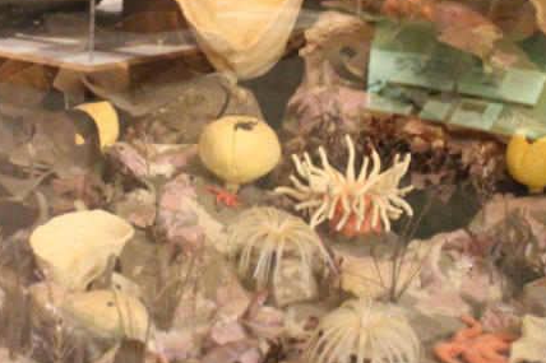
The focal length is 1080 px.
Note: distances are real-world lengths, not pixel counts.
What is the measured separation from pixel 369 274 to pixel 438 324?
135 mm

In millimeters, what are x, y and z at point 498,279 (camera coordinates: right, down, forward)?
(369, 161, 1761)

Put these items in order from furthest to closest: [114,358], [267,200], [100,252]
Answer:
[267,200], [100,252], [114,358]

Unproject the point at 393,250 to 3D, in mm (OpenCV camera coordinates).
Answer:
(198, 113, 1769)

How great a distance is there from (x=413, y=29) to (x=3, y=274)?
88 cm

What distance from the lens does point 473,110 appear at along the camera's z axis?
2.04 meters

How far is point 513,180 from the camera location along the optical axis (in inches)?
81.3

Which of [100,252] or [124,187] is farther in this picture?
[124,187]

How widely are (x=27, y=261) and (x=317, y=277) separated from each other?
43 centimetres

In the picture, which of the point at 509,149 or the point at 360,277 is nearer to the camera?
the point at 360,277

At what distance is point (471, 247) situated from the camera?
5.98 ft

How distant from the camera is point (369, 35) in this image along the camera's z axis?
1.99 meters

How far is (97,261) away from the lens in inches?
61.9

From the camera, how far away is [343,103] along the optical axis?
6.61 ft

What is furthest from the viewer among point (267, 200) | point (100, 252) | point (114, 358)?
point (267, 200)

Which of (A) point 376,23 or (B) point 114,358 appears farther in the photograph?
(A) point 376,23

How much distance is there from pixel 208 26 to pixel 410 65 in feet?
1.24

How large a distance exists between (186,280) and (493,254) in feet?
1.79

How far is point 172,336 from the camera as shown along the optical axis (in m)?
1.44

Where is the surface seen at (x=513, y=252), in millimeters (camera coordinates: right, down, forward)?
(408, 121, 1825)

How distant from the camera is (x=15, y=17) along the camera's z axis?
1.63 metres

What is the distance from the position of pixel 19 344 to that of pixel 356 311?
17.5 inches

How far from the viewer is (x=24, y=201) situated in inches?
67.3
